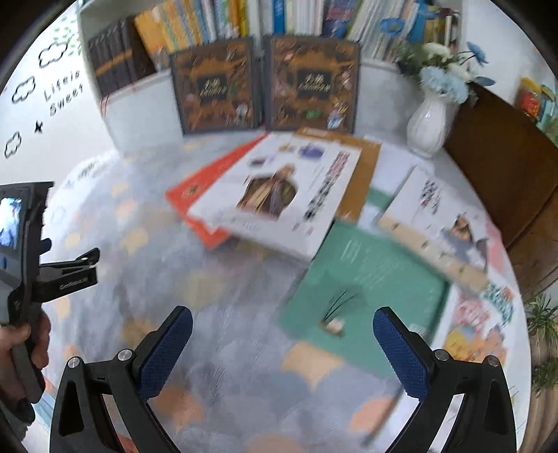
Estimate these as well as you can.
farther target (point (255,205), point (300,70)): point (300,70)
distance from camera to point (175,197): 30.1 cm
point (121,219) or point (365,93) farther away: point (365,93)
3D dist point (365,93) to point (249,281): 52.5 cm
point (164,106) distance from lens: 42.8 cm
depth reading for point (249,281): 22.8 cm
point (255,205) ↔ point (121,219) distance: 25.1 cm
